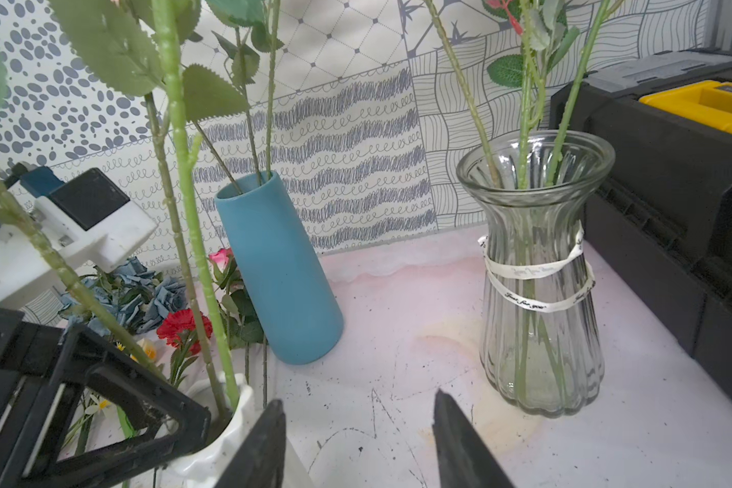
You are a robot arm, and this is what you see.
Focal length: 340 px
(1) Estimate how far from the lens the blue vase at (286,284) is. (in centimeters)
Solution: 37.8 cm.
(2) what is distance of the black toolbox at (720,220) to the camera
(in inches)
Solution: 9.5 in.
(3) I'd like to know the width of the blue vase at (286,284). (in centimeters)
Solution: 8.5 cm.
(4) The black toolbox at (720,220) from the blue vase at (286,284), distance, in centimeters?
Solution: 36.6 cm.
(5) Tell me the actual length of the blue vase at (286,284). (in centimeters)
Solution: 22.1 cm.
